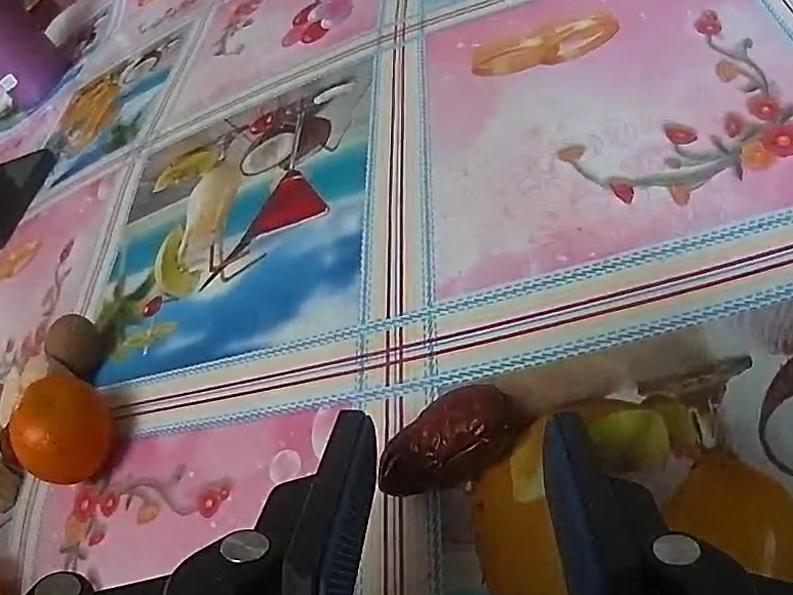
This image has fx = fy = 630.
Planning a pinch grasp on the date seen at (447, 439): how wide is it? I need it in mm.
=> 19 mm
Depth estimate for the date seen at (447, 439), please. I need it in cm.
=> 12.4 cm or so.
